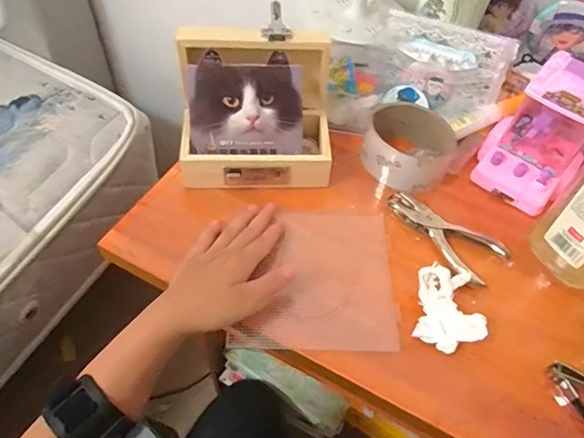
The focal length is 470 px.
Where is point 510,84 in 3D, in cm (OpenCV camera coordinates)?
(24.7, -15.2, 51.9)

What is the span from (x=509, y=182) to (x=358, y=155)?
0.159 meters

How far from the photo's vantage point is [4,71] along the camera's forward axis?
81.7cm

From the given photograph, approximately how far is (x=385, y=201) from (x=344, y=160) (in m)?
0.065

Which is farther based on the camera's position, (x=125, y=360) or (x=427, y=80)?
(x=427, y=80)

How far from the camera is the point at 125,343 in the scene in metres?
0.342

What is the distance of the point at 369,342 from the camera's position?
0.389 meters

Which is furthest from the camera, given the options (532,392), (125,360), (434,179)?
(434,179)

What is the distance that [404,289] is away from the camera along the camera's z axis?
0.416 meters

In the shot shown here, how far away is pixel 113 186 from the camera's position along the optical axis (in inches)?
28.45

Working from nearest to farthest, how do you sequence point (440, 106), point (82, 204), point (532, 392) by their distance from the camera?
point (532, 392) < point (440, 106) < point (82, 204)

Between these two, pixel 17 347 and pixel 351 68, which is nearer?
pixel 351 68

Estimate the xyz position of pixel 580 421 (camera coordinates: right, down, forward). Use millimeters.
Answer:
(228, 160, 362)

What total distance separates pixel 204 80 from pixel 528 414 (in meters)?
0.398

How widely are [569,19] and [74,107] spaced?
2.351 ft

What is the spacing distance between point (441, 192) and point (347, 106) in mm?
141

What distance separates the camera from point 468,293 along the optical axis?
0.423 metres

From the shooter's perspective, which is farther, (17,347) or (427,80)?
(17,347)

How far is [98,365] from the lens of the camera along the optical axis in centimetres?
33.8

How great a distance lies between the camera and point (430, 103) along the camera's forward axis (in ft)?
1.760

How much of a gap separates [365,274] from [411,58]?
255mm

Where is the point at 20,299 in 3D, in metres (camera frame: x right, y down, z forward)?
(-0.372, 0.110, 0.654)

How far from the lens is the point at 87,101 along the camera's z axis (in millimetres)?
789
